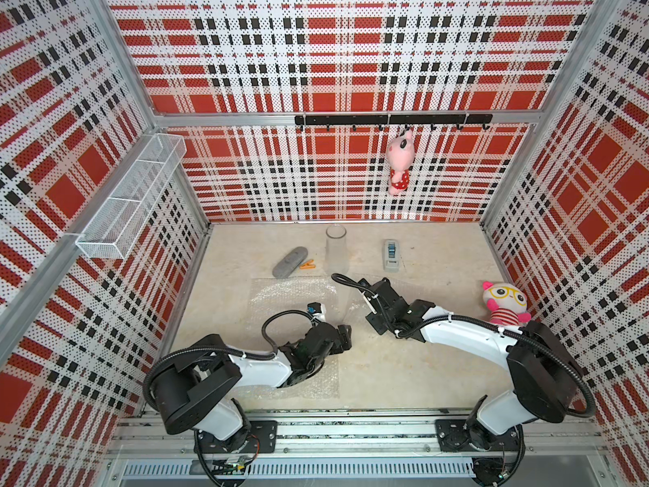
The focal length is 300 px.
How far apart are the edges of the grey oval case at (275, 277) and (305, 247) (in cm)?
16.3
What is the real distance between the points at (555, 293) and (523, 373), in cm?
60.3
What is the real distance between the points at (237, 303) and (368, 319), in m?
0.458
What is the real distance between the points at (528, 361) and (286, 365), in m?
0.429
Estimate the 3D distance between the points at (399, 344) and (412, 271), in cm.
29.2
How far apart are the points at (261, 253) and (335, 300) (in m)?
0.354
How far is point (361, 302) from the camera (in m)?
0.913
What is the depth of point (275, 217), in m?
1.284
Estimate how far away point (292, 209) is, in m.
1.255
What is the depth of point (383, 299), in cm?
67.1
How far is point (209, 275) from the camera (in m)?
1.088
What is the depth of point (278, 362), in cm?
60.5
